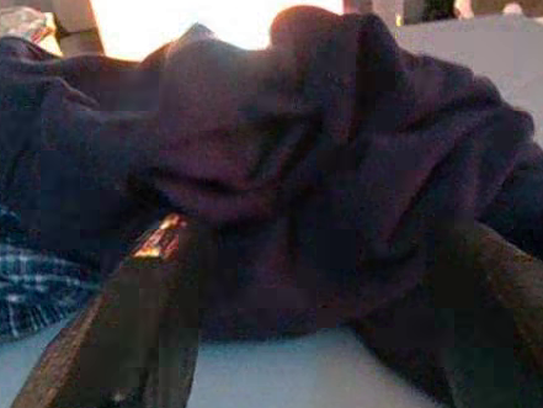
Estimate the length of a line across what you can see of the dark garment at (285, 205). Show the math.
Actual span ≈ 12.8 cm
Endpoints: (264, 336), (319, 9)
Apparent span = √((319 - 264)² + (336 - 9)²) = 332 px
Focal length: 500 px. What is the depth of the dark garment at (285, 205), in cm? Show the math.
Depth = focal length · actual span / apparent span = 500 · 12.8 / 332 = 19.3 cm
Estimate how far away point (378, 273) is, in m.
0.176
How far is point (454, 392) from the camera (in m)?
0.092
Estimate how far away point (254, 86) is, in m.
0.175
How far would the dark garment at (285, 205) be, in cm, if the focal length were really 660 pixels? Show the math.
Depth = focal length · actual span / apparent span = 660 · 12.8 / 332 = 25.4 cm
